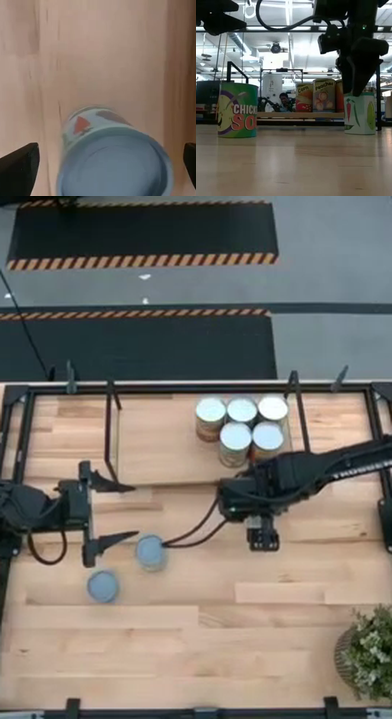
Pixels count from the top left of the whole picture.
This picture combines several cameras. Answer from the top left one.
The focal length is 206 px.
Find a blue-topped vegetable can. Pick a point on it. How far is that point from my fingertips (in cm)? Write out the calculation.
Where the fingertips would meet: pixel (115, 150), depth ~ 10.9 cm
Blue-topped vegetable can: pixel (112, 174), depth ~ 10.9 cm
Ahead = object depth - fingertip depth = 10.9 - 10.9 = 0.0 cm
Right of the fingertips ~ -0.1 cm
Down from the fingertips ~ 1.3 cm
Distance = sqrt(ahead**2 + right**2 + down**2) = sqrt(0.0**2 + (-0.1)**2 + 1.3**2) = 1.3 cm
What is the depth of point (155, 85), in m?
0.187
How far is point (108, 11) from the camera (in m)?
0.169
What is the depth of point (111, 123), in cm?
11.5
